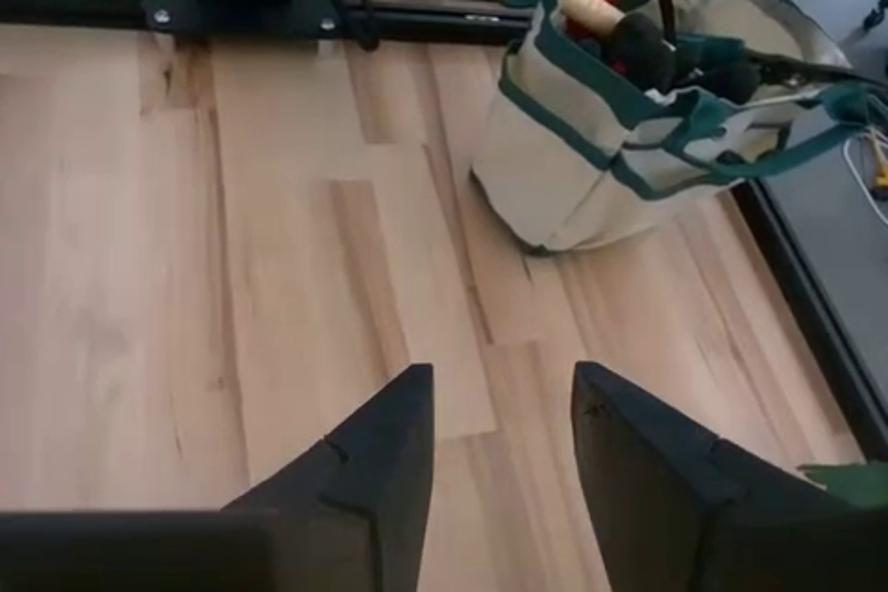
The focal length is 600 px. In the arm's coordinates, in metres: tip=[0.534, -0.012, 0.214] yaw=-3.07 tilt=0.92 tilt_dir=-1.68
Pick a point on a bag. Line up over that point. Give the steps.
Bag: at (602, 154)
Going straight down, the gripper lands at: (367, 547)
Error right in the picture ~ 0.090 m
Error up in the picture ~ 0.169 m
Picture right, in the arm's axes = (cos(yaw), sin(yaw)) = (cos(-3.07), sin(-3.07)) = (-0.997, -0.072)
Picture up, in the arm's axes = (-sin(yaw), cos(yaw)) = (0.072, -0.997)
Move = error right * picture right + error up * picture up = 0.090 * (-0.997, -0.072) + 0.169 * (0.072, -0.997) = (-0.078, -0.175) m
New position = tip + move = (0.534, -0.012) + (-0.078, -0.175) = (0.456, -0.187) m
Length of the move = sqrt((-0.078)**2 + (-0.175)**2) = 0.192 m
Lined up before moving (within 0.02 m)? 0.192 >= 0.02, so no
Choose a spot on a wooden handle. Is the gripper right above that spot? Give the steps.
Wooden handle: at (581, 4)
Going straight down, the gripper lands at: (367, 547)
Error right in the picture ~ 0.072 m
Error up in the picture ~ 0.237 m
Picture right, in the arm's axes = (cos(yaw), sin(yaw)) = (cos(-3.07), sin(-3.07)) = (-0.997, -0.072)
Picture up, in the arm's axes = (-sin(yaw), cos(yaw)) = (0.072, -0.997)
Move = error right * picture right + error up * picture up = 0.072 * (-0.997, -0.072) + 0.237 * (0.072, -0.997) = (-0.055, -0.241) m
New position = tip + move = (0.534, -0.012) + (-0.055, -0.241) = (0.479, -0.253) m
Length of the move = sqrt((-0.055)**2 + (-0.241)**2) = 0.247 m
Lined up (within 0.02 m)? 0.247 >= 0.02, so no
